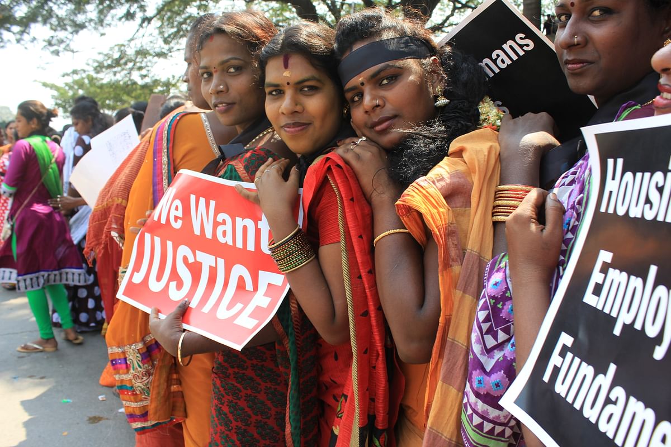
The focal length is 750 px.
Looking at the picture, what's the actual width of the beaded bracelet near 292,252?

Something like 0.07 metres.

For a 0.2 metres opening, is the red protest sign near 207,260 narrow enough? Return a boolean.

false

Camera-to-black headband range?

Roughly 1.30 metres from the viewpoint.

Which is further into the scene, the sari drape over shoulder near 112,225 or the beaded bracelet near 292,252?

I'd go with the sari drape over shoulder.

